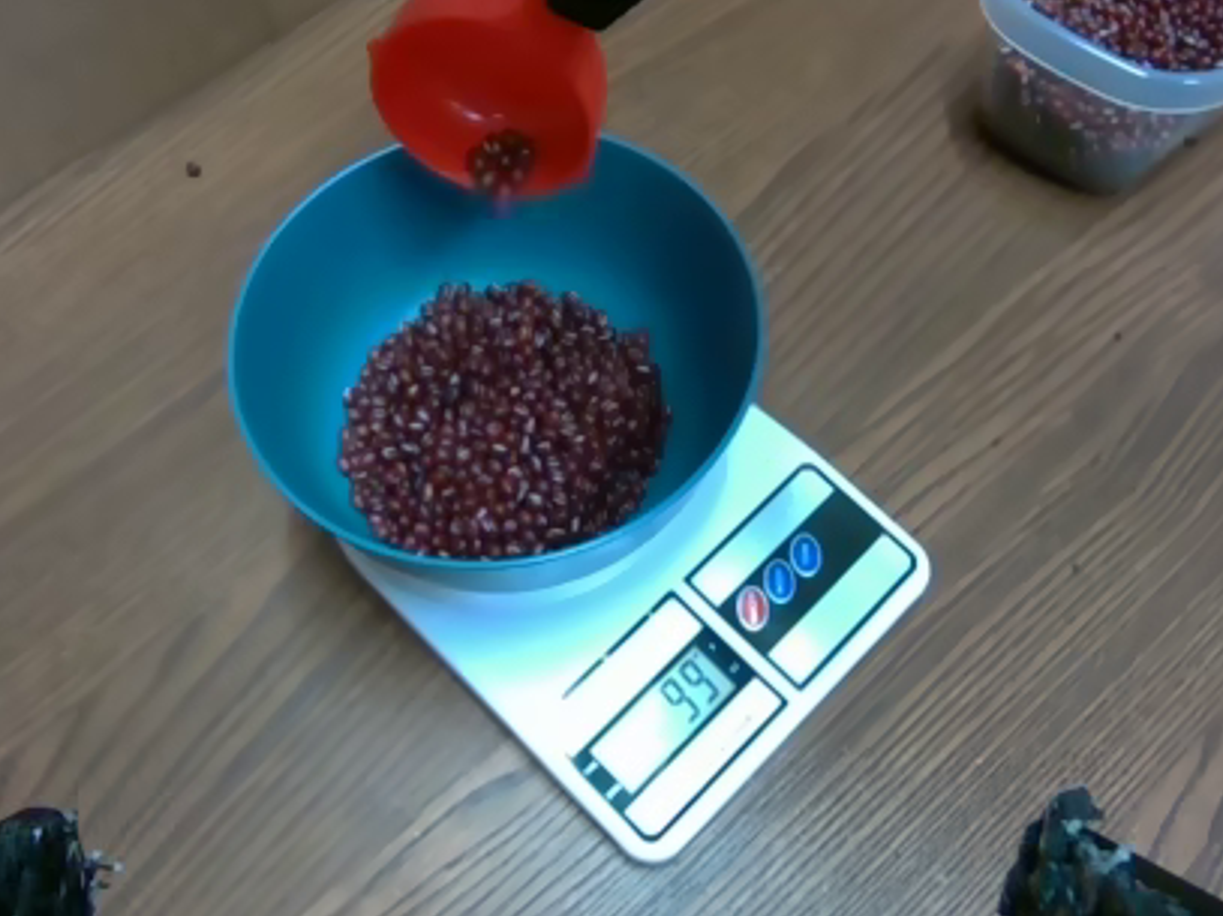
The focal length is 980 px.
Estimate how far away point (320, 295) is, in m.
0.344
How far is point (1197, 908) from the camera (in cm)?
7.3
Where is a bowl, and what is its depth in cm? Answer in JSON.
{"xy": [623, 238], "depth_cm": 35.6}
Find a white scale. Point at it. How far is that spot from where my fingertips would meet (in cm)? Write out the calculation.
Where the fingertips would meet: pixel (553, 867), depth: about 9.5 cm
White scale: pixel (650, 668), depth: about 33.6 cm
Forward = object depth - fingertip depth = 33.6 - 9.5 = 24.1 cm
Right of the fingertips: about 3.1 cm
Down from the fingertips: about 1.6 cm
Straight-line distance = sqrt(forward^2 + right^2 + down^2) = sqrt(24.1^2 + 3.1^2 + 1.6^2) = 24.4 cm
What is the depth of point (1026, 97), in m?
0.412
